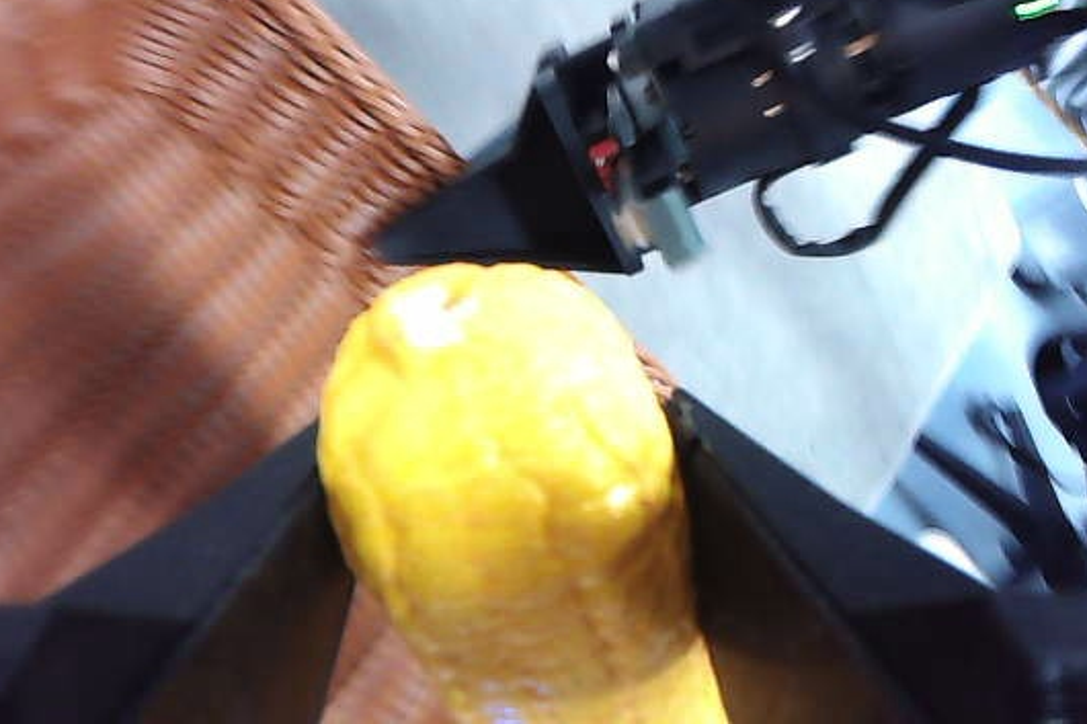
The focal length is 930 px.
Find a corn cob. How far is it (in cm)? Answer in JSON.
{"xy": [505, 501], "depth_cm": 12.3}
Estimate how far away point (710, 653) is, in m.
0.139
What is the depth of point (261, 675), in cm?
11.7
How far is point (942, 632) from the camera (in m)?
0.093
